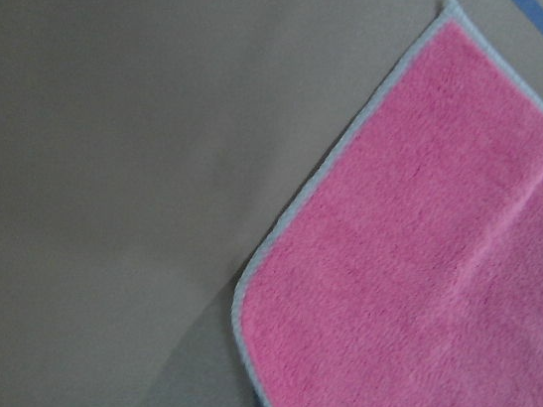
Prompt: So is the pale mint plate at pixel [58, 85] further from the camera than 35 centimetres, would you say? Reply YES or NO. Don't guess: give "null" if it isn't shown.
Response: null

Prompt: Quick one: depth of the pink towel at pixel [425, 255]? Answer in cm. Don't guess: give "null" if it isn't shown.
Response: 23.5

